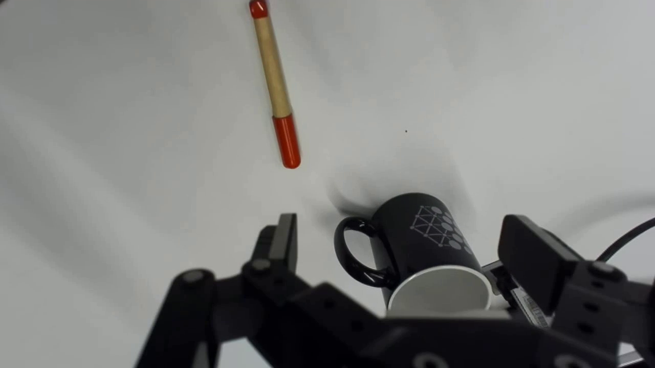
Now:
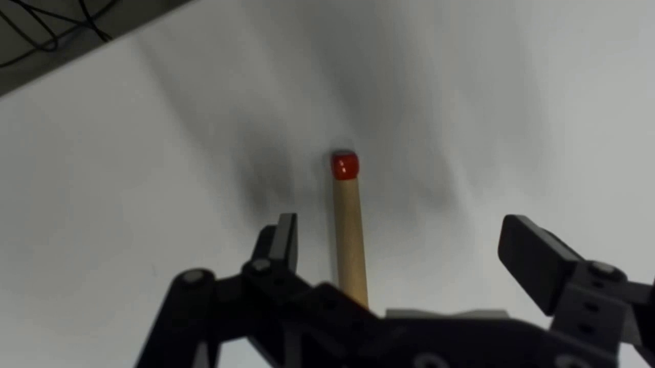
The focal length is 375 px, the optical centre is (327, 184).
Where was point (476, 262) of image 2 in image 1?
[359, 75]
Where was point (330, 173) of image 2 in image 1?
[249, 14]
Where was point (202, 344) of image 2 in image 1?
on the gripper
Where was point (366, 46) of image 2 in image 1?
out of view
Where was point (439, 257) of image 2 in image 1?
[332, 73]
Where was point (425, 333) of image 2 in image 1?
on the gripper
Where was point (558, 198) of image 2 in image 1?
[411, 24]
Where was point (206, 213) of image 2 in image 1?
[172, 48]
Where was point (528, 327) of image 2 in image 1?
on the gripper
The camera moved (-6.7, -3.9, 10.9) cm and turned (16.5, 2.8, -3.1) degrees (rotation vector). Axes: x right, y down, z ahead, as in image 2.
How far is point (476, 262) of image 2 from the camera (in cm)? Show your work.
Match in image 1: (359, 75)
Lens distortion: small
Without the rotation = (359, 75) rotated by (-16.5, -2.8, 3.1) degrees = (342, 187)
Parallax in x = 342 - 476 = -134 px
Pixels from centre = 342 - 327 = 15 px
Depth = (focal length * move right - pixels from centre * move ahead) / parallax = (375 * (-6.7) - 15 * 10.9) / (-134) = (-2512.5 - 163.5) / (-134) = -2676 / (-134) = 20.0 cm
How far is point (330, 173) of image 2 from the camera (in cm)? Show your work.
Match in image 1: (249, 14)
Lens distortion: small
Without the rotation = (249, 14) rotated by (-16.5, -2.8, 3.1) degrees = (243, 127)
Parallax in x = 243 - 330 = -87 px
Pixels from centre = 243 - 327 = -84 px
Depth = (focal length * move right - pixels from centre * move ahead) / parallax = (375 * (-6.7) - (-84) * 10.9) / (-87) = (-2512.5 - (-915.6)) / (-87) = -1596.9 / (-87) = 18.4 cm
